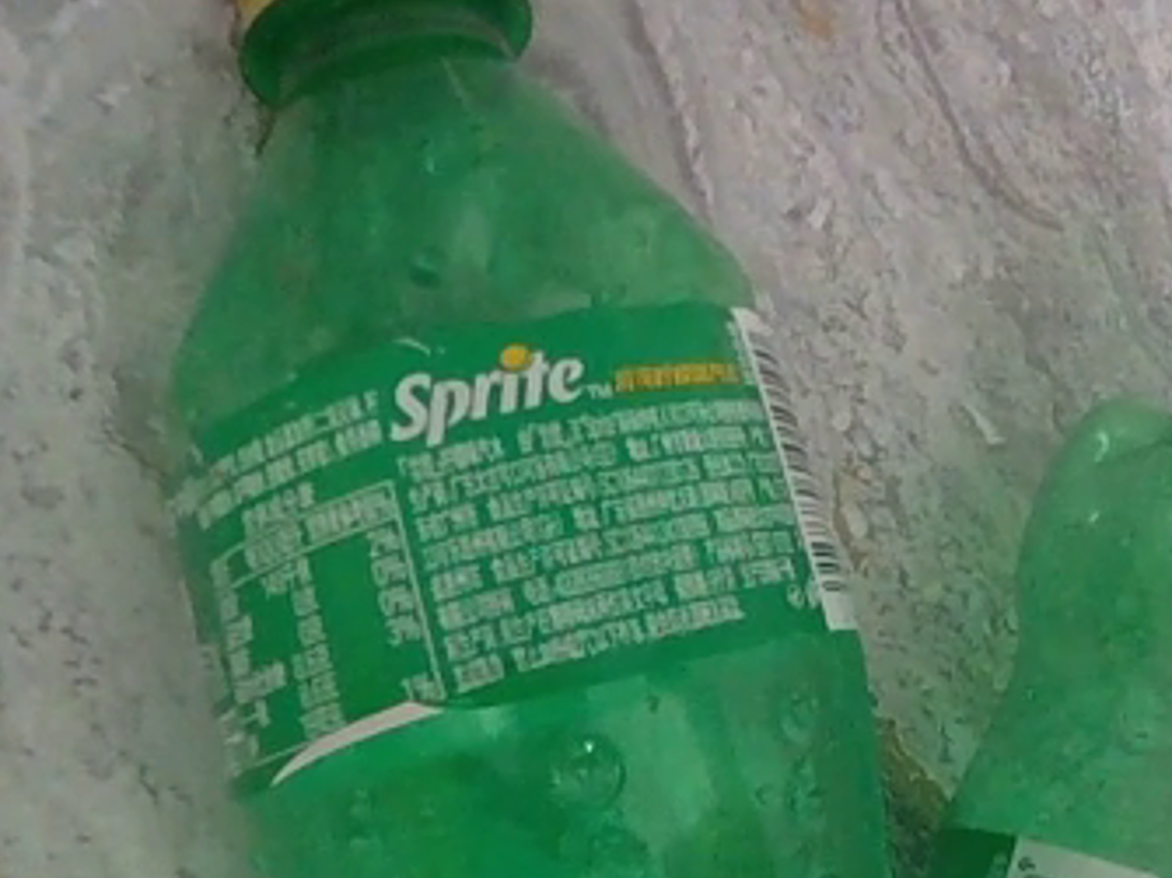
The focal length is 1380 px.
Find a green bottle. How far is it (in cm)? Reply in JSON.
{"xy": [526, 666], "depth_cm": 10.5}
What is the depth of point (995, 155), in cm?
22.1
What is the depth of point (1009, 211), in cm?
22.1
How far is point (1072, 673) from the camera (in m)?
0.168
